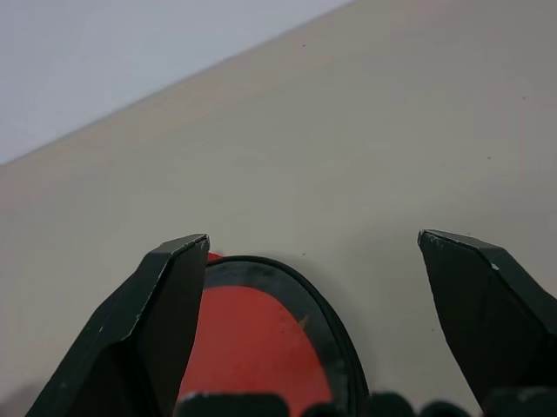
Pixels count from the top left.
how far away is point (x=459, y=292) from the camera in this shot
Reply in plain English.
The distance from the camera to point (x=459, y=292) is 3.1in.
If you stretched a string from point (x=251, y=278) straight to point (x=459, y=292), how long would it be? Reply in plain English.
The real-world distance between point (x=251, y=278) and point (x=459, y=292) is approximately 5.1in.
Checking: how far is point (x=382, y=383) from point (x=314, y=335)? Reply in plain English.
The direct distance between point (x=382, y=383) and point (x=314, y=335) works out to 1.4in.
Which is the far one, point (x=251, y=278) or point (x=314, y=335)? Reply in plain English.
When point (x=251, y=278) and point (x=314, y=335) are compared by camera distance, the farther is point (x=251, y=278).
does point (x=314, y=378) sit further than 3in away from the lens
Yes.
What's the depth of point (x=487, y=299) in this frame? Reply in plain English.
The photo places point (x=487, y=299) at a depth of 2.7in.
